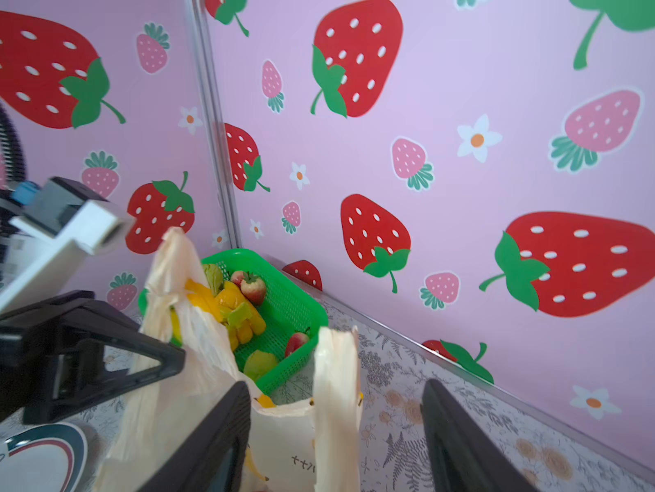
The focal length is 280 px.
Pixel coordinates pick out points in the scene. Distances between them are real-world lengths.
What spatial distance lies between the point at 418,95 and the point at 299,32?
10.60 inches

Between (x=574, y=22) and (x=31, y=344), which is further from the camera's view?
(x=574, y=22)

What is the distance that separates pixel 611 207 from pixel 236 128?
0.768 metres

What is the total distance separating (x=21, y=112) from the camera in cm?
49.0

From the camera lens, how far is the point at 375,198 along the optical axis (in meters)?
0.565

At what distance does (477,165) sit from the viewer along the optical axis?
425mm

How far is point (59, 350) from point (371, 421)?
0.444m

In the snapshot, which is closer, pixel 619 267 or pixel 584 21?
pixel 584 21

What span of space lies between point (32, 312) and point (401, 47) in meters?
0.516

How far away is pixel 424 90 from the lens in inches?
16.92

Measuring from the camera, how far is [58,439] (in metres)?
0.453

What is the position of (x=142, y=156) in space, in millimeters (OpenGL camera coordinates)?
(-434, 196, -655)

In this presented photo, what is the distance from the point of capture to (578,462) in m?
0.425

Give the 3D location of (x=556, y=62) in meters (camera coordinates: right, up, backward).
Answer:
(0.286, 0.213, -0.327)

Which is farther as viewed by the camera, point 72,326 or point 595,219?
point 595,219

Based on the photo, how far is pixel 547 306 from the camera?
43.7 cm

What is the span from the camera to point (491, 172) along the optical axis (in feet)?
1.366

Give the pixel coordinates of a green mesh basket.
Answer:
(288,306)
